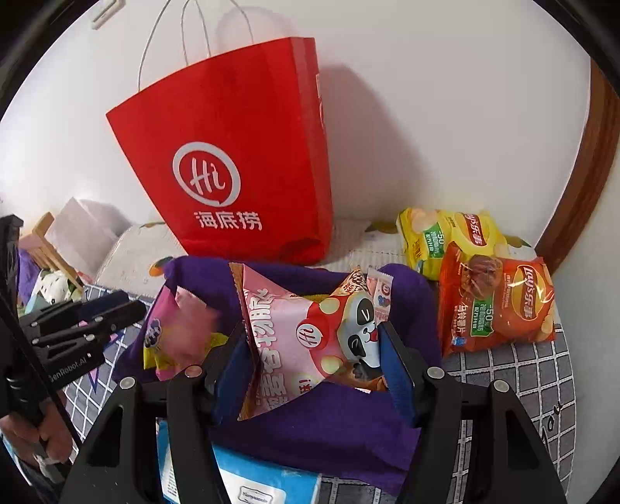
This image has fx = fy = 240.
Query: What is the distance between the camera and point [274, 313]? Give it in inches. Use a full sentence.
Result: The camera sees point [274, 313] at a depth of 3.9in.
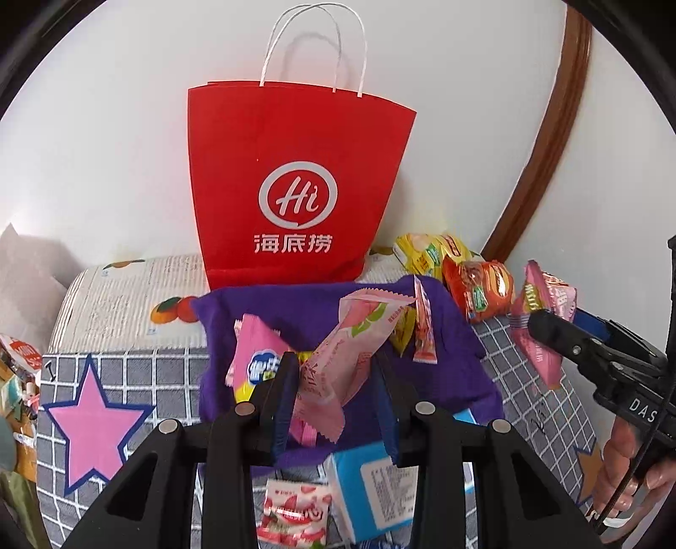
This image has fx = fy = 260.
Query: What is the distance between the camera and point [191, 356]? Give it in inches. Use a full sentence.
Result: The camera sees point [191, 356] at a depth of 10.6in.
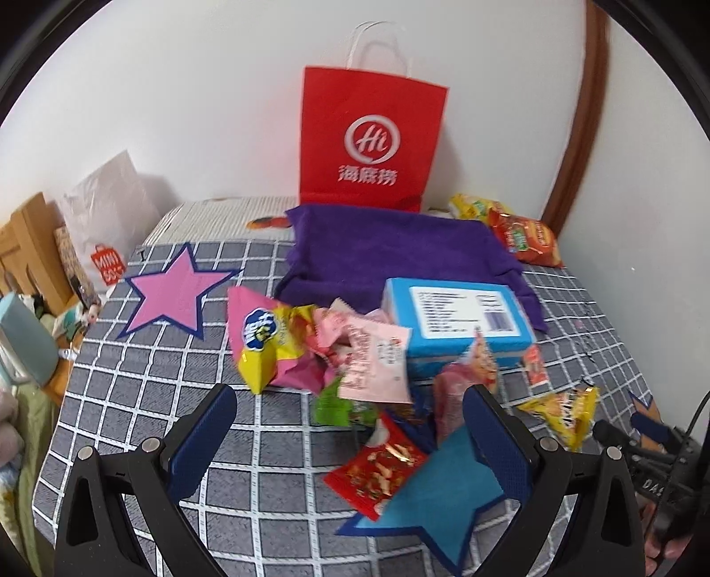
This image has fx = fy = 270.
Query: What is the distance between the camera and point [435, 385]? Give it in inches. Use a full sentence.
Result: The camera sees point [435, 385] at a depth of 7.4in.
